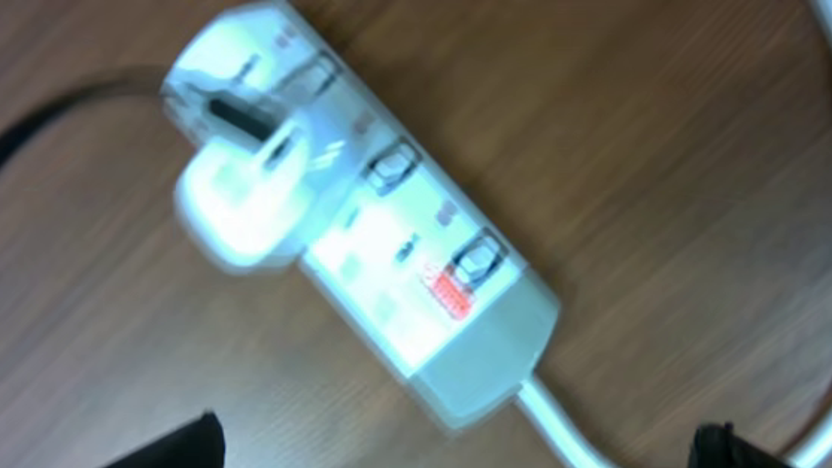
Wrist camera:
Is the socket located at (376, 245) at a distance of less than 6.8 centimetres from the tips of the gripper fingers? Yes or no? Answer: No.
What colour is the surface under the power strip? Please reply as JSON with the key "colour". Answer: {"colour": "brown"}
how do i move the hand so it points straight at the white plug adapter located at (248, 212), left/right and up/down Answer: Left: 7.8 centimetres, then up: 1.5 centimetres.
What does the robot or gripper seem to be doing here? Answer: It seems to be working with a power strip, perhaps plugging something in or unplugging it.
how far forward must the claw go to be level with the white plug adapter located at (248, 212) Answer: Around 9.9 centimetres.
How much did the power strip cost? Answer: I can't tell what the power strip cost from this photo.
